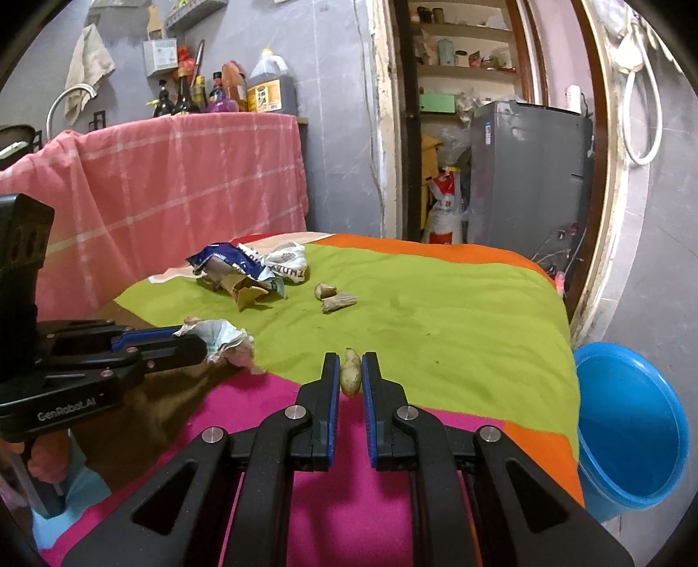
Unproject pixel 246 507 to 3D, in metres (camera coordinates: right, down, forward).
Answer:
(-0.022, 0.048, 0.041)

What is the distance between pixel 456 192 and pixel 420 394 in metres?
1.578

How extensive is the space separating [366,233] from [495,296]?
60.3cm

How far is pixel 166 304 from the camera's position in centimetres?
24.4

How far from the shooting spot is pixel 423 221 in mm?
1606

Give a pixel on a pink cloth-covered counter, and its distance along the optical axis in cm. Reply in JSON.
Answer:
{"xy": [175, 175], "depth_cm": 32.4}

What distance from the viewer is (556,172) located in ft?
2.463

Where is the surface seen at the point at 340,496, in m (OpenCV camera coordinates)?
(-0.003, 0.095, 0.097)

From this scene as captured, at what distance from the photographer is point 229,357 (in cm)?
14.9

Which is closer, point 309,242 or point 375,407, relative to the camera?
point 375,407

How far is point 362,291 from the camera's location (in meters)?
0.267

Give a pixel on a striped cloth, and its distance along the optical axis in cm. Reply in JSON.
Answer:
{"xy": [436, 305], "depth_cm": 22.2}

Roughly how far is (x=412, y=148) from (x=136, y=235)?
1413 mm

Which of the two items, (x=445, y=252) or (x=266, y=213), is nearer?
(x=445, y=252)

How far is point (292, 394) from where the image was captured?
0.155 meters

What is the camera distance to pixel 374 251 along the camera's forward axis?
338 mm

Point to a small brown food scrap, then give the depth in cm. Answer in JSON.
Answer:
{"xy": [351, 371], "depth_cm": 11.6}

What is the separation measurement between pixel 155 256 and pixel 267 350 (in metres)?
0.278

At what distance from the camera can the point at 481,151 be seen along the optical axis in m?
1.001

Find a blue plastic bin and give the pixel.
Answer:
(628,432)

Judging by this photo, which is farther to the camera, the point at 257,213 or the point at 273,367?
the point at 257,213
